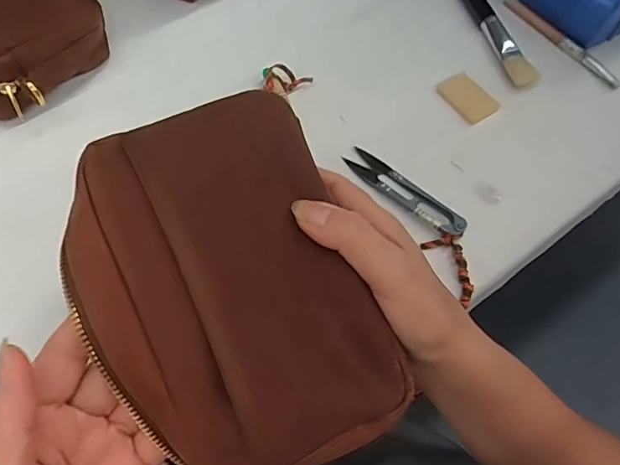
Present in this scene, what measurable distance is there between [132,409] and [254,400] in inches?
2.04

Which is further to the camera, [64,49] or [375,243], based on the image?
[64,49]

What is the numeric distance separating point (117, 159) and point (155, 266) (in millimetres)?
55

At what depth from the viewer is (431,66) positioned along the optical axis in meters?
0.44

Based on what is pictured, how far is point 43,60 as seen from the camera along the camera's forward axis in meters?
0.37

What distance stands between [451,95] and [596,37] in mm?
153

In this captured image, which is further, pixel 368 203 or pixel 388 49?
pixel 388 49

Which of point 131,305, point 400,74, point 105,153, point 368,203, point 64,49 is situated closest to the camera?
point 131,305

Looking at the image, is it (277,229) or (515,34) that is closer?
(277,229)

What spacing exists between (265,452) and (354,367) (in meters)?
0.06

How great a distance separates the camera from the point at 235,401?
212 millimetres

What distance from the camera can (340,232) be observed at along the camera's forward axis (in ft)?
0.83

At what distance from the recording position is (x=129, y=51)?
1.424ft

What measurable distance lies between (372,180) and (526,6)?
0.26 meters

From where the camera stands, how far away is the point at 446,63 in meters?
0.45

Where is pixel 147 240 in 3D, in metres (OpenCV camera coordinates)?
(-0.071, 0.003, 0.219)

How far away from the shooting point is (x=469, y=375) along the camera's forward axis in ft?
0.91

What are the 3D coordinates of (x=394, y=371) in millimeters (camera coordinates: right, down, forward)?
(41, 70, 260)

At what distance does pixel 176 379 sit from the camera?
0.21 meters

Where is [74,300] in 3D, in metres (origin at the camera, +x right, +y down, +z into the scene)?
(-0.098, 0.028, 0.209)

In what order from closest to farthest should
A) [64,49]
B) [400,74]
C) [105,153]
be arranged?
[105,153] < [64,49] < [400,74]

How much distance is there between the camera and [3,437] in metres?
0.17

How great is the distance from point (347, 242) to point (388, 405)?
82mm
